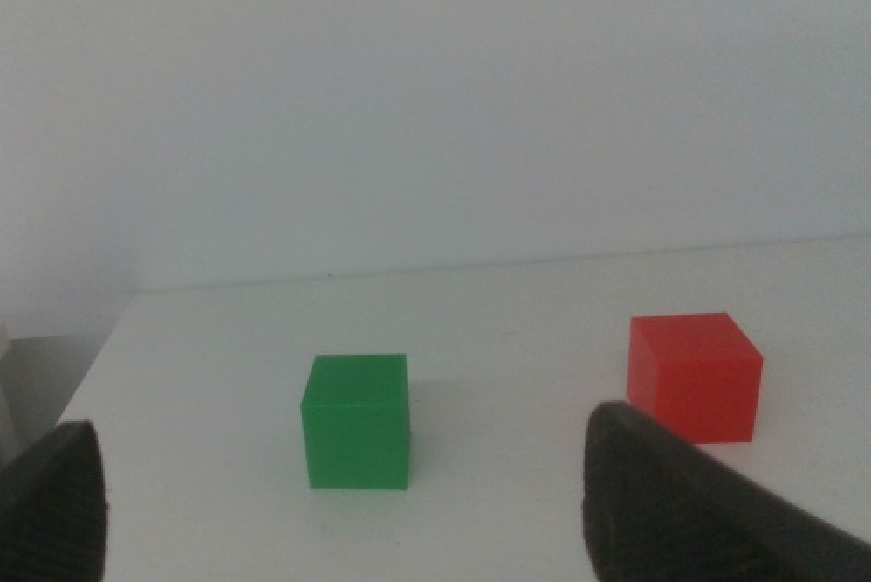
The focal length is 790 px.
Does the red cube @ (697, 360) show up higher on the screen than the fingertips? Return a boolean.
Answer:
True.
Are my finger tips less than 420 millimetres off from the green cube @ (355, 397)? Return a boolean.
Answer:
True
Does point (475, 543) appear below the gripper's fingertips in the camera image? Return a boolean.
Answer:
True.
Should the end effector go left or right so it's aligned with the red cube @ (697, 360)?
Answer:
Right.
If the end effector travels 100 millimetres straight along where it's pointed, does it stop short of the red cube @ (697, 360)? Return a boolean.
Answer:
True
